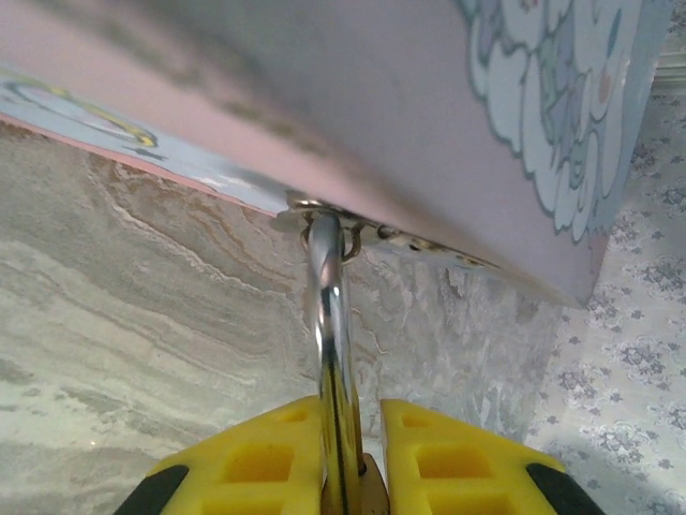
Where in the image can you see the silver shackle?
[330,323]

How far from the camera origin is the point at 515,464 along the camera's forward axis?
60 mm

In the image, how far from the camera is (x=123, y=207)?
0.281 ft

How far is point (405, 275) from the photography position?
0.186m

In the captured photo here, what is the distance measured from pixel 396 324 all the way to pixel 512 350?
226mm

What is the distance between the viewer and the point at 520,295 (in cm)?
35.1

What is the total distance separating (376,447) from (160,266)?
14.7 cm

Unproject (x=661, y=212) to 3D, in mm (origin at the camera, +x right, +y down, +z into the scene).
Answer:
(443, -64, 587)

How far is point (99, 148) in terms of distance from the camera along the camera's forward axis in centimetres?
7.7

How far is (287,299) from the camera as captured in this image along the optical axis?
130 mm

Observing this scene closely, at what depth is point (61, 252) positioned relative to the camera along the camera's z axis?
0.257 ft

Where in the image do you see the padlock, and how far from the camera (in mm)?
(338, 462), 61 mm

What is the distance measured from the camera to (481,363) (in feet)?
0.997

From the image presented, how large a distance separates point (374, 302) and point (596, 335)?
544mm

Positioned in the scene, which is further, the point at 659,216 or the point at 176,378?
the point at 659,216

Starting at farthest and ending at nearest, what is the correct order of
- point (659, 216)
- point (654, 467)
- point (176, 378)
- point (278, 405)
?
point (659, 216), point (654, 467), point (278, 405), point (176, 378)

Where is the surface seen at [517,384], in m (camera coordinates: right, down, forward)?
(0.168, 0.125, 0.416)

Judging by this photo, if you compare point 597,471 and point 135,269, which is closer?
point 135,269

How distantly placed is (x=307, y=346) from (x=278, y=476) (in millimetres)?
76
